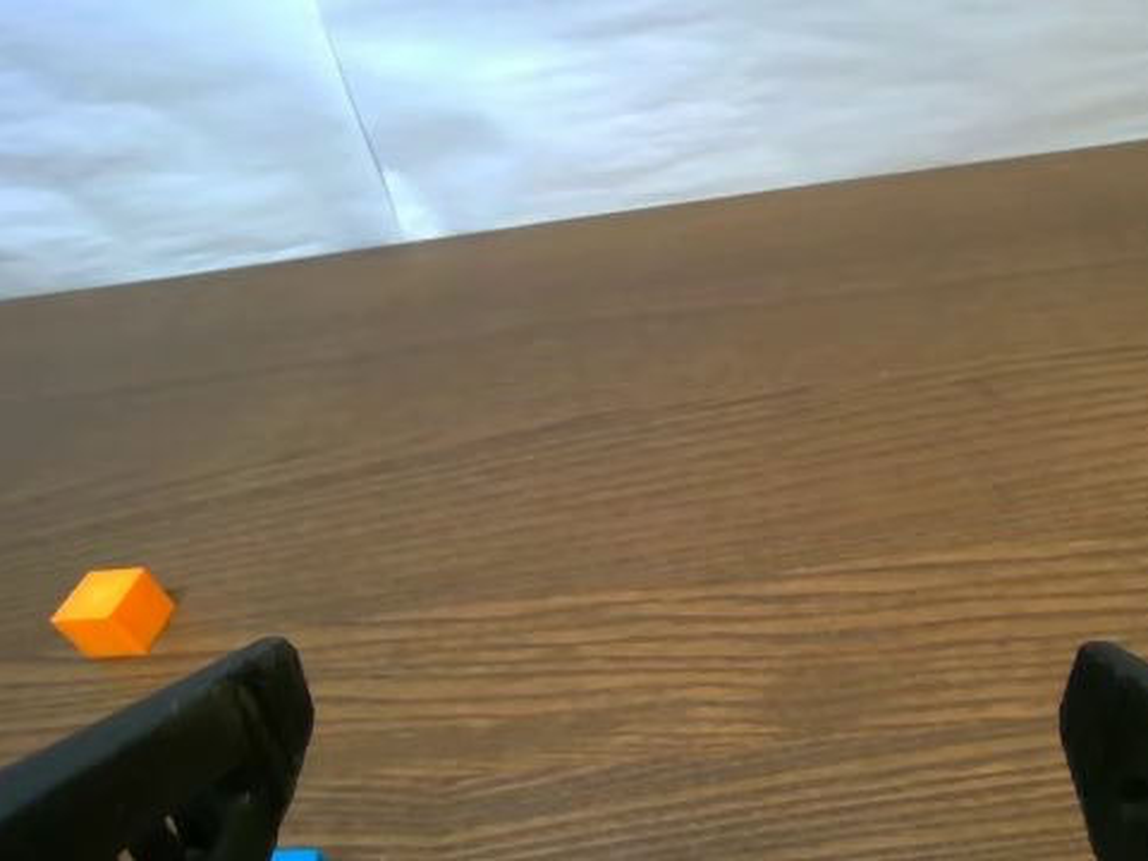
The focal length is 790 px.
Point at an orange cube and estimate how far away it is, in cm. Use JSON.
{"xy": [115, 611], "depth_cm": 31.7}
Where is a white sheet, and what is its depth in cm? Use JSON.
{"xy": [147, 147], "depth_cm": 58.3}
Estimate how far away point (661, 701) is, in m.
0.279
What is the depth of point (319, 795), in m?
0.267
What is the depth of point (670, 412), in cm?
41.2
